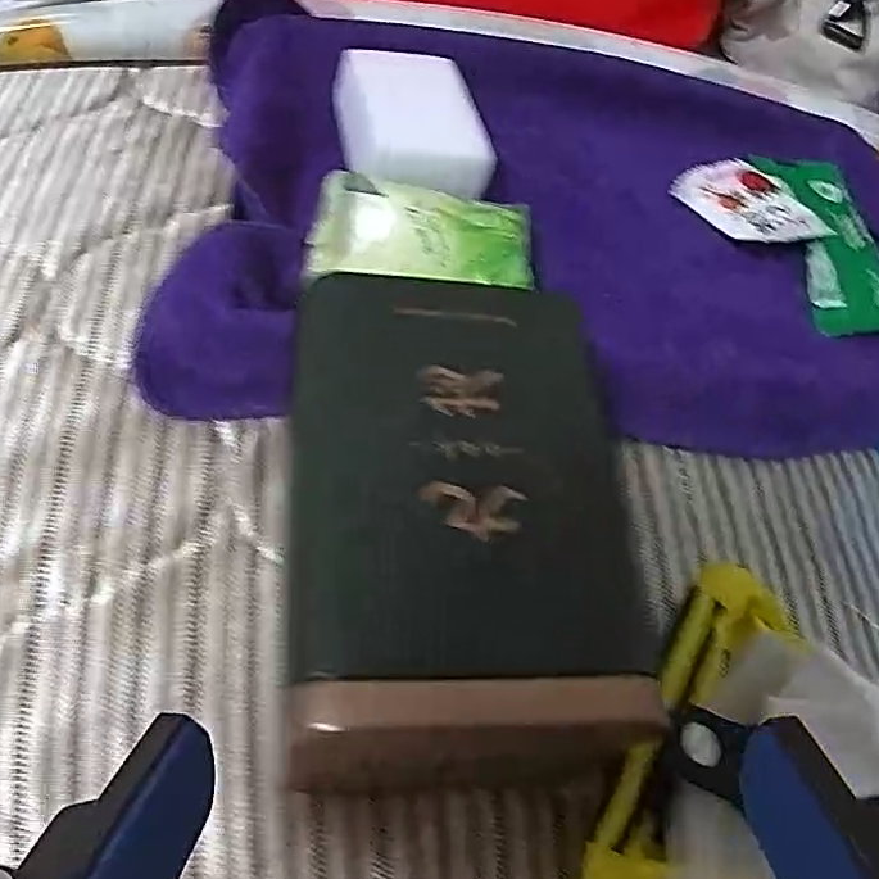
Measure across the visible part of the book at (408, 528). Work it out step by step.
Actual size ≈ 7.4 cm
Opposite edges: (290, 530), (627, 527)
Apparent size = sqrt((627 - 290)^2 + (530 - 527)^2) = 337 px
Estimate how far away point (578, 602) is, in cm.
16.3
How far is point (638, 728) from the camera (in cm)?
16.1
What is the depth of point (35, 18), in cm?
28.6
